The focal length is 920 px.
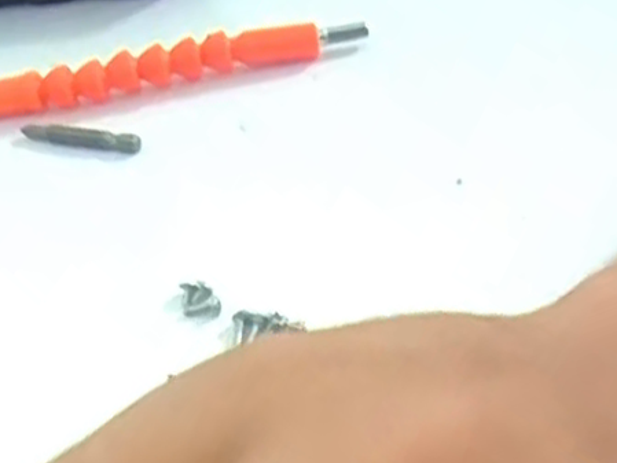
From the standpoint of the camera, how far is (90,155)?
1.148ft

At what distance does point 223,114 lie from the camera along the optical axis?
0.357 m

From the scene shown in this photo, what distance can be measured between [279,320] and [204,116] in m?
0.107

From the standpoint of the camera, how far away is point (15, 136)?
358mm

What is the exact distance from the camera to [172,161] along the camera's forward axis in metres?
0.348

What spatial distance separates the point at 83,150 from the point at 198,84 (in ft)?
0.189

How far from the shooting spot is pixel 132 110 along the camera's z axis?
0.364m

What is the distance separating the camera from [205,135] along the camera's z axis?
35.1cm

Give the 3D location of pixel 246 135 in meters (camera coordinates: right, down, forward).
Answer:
(-0.024, -0.037, 0.353)

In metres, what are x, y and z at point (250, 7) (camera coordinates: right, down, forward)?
(-0.042, -0.162, 0.669)

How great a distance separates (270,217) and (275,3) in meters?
0.350

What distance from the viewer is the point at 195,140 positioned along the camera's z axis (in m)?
0.350

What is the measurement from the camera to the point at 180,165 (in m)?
0.347

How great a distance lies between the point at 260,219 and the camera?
35.2 cm

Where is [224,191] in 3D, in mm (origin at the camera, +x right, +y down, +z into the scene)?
(-31, -15, 347)

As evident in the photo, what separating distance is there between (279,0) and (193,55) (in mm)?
311

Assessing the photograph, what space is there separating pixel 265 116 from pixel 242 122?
11 millimetres

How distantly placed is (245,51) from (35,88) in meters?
0.084
